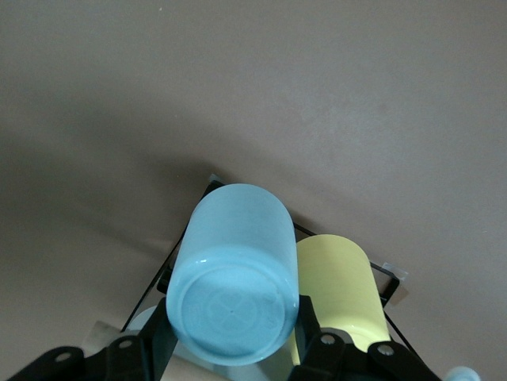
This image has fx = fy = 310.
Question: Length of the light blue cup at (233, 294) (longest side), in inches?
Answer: 4 inches.

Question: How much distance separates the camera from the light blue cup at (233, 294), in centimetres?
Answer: 13 centimetres.

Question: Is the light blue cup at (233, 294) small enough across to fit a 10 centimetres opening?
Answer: Yep.

